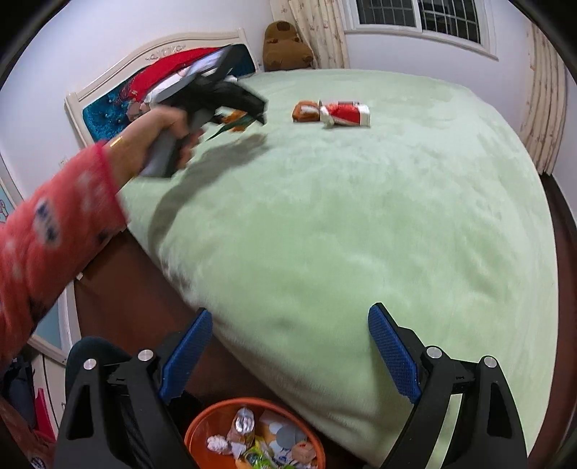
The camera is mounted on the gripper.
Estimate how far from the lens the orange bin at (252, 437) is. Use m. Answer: 0.303 metres
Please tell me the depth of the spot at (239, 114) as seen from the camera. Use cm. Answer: 30.5 centimetres
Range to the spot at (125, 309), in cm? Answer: 82.9 centimetres
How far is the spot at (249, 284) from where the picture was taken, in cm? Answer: 15.9 centimetres
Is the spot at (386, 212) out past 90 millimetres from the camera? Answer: Yes
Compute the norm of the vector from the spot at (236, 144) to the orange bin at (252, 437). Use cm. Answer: 53.7 centimetres
